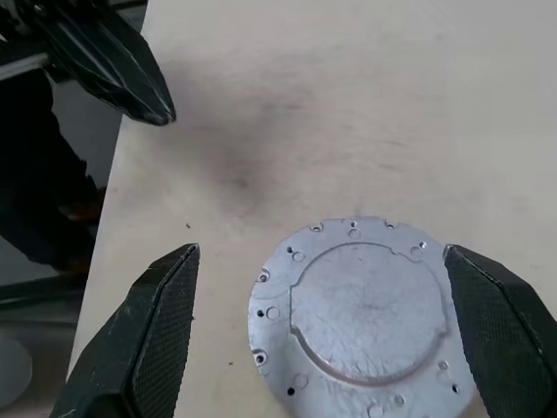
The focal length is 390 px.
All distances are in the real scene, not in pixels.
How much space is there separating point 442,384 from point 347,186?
12.6cm

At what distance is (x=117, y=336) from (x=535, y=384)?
0.241 feet

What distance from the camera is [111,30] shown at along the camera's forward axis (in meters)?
0.17

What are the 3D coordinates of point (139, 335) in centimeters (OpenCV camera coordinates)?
(-2.5, 2.2, 6.9)

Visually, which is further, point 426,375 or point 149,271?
point 426,375

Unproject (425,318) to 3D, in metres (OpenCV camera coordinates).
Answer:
(0.055, 0.041, 0.145)

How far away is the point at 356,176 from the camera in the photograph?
0.24 meters

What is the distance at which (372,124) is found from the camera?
0.882 feet

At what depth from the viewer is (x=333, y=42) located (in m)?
0.34

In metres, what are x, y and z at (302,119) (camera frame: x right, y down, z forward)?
(0.018, -0.064, 0.276)

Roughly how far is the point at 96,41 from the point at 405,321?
16.9 centimetres

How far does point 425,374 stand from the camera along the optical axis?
13.7 centimetres

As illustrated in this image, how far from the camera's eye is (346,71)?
1.014 feet

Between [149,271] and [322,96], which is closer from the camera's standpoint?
[149,271]

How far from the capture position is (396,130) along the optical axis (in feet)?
0.86

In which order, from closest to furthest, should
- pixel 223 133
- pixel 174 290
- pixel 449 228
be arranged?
pixel 174 290 < pixel 449 228 < pixel 223 133

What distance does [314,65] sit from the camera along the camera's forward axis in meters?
0.32

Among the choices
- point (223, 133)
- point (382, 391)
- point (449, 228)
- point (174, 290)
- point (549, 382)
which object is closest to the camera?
point (549, 382)

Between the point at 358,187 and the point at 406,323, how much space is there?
105 mm

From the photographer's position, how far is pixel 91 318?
190 mm

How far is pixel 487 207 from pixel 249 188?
138 millimetres

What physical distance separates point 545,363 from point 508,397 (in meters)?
0.01
